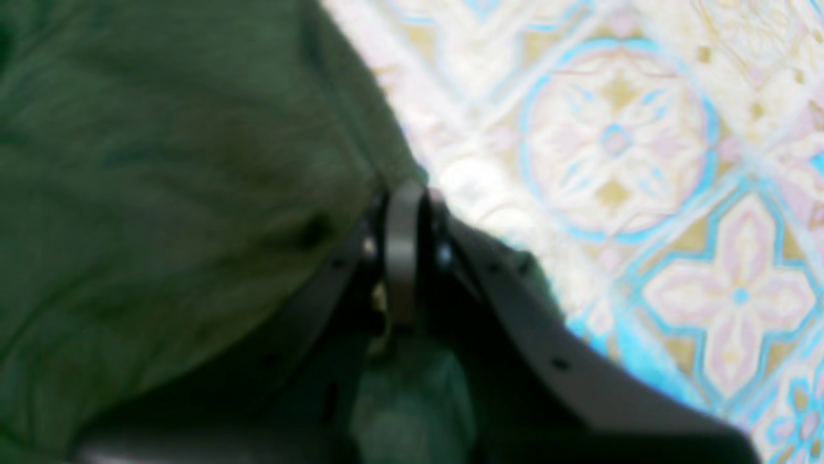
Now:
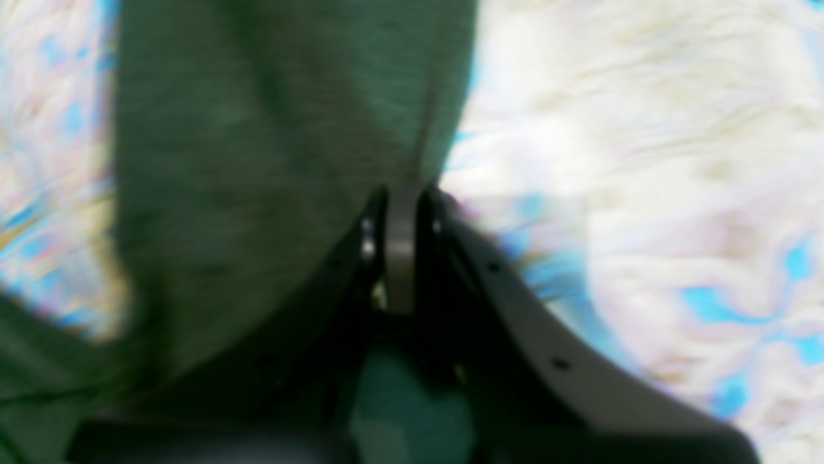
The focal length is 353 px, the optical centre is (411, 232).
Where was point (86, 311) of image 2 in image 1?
out of view
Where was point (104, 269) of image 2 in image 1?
out of view
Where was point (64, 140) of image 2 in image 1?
out of view
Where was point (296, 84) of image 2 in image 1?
out of view
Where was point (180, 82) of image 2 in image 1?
out of view
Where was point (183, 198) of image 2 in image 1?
out of view
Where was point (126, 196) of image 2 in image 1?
out of view
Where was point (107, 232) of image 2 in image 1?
out of view
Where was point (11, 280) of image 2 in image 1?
out of view
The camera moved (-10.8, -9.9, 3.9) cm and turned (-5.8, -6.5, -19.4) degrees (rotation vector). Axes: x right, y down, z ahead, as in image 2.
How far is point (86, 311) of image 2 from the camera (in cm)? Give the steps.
In image 1: out of view, so can't triangulate
Estimated depth ≈ 14.1 cm
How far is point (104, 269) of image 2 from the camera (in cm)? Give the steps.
In image 1: out of view, so can't triangulate
Estimated depth ≈ 13.7 cm
